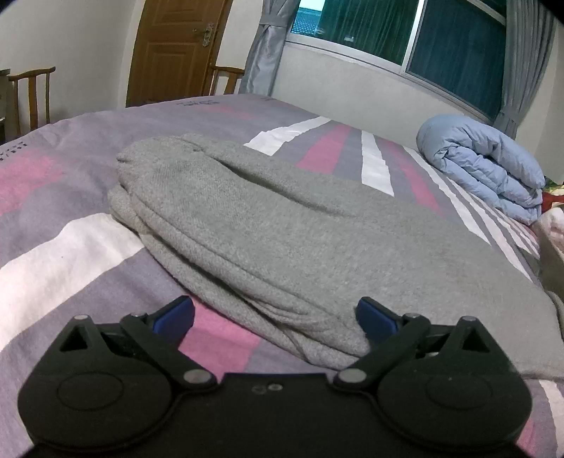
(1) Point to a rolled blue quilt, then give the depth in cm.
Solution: (483,166), 66.7 cm
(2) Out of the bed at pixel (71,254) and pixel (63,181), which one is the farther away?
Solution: pixel (63,181)
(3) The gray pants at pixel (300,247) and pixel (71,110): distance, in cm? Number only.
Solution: 210.1
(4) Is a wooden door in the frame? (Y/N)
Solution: Y
